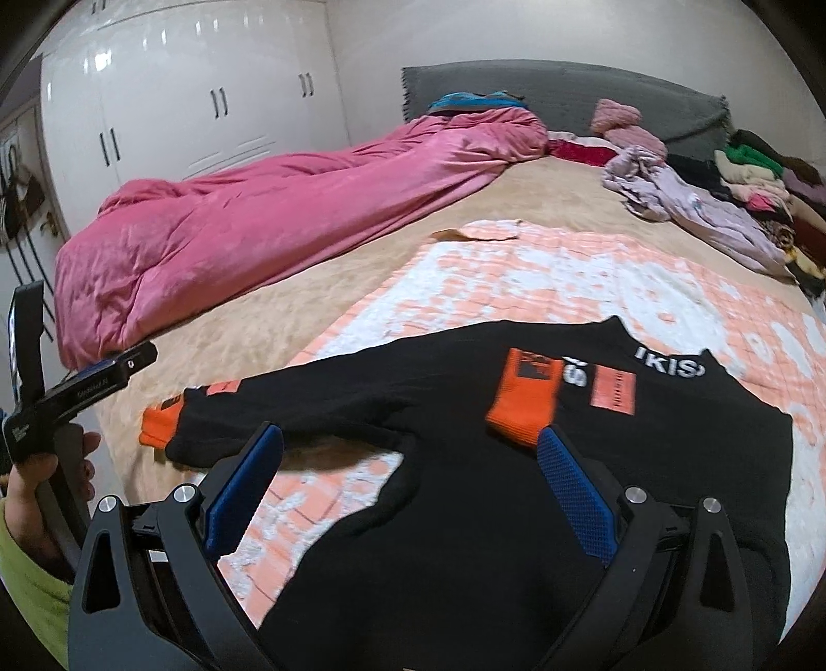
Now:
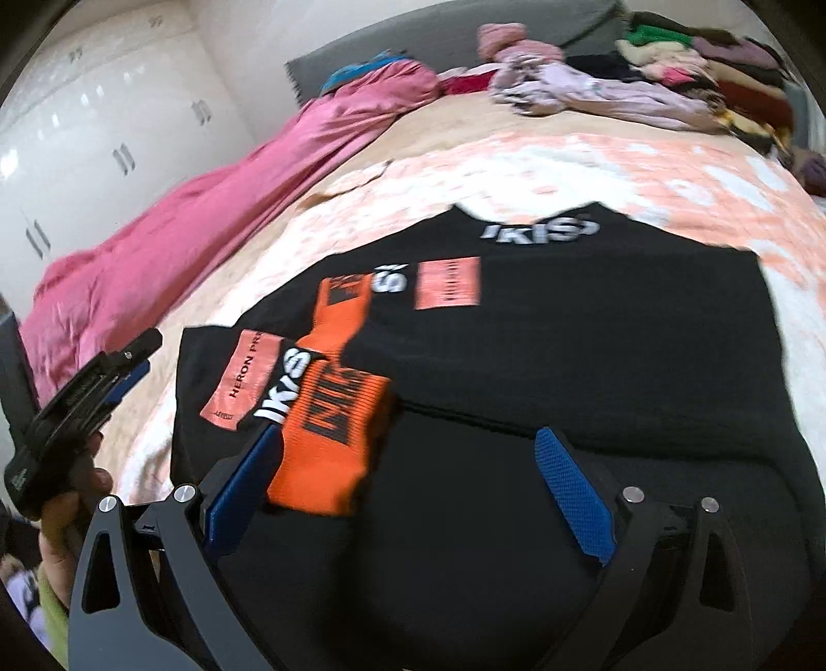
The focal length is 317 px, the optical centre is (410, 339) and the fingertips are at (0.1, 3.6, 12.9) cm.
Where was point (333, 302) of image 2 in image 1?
[523, 375]
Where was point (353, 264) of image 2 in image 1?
[526, 337]
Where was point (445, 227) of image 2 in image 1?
[610, 337]
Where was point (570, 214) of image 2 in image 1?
[693, 358]
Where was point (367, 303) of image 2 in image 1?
[558, 389]
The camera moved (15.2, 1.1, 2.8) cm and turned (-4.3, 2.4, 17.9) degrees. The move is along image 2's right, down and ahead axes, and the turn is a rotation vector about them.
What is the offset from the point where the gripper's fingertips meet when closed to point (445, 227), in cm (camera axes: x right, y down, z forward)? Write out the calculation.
Match in image 1: (610, 337)
Lens distortion: too large to triangulate
Depth ≈ 25.9 cm
Right of the camera ≈ 3.0 cm
Down from the camera ≈ -9.6 cm
Offset = (right, down, depth) − fingertips = (3.0, -9.6, 25.9) − (0.1, 3.6, 12.9) = (2.9, -13.2, 13.0) cm
If I closed now, would that point be between the fingertips? no
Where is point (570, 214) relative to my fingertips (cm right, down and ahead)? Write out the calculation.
Match in image 1: (693, 358)
Lens distortion: too large to triangulate
Depth ≈ 21.8 cm
Right of the camera ≈ 12.9 cm
Down from the camera ≈ -10.1 cm
Offset = (right, down, depth) − fingertips = (12.9, -10.1, 21.8) − (0.1, 3.6, 12.9) = (12.8, -13.7, 8.9) cm
If I closed now, would that point be between the fingertips? no
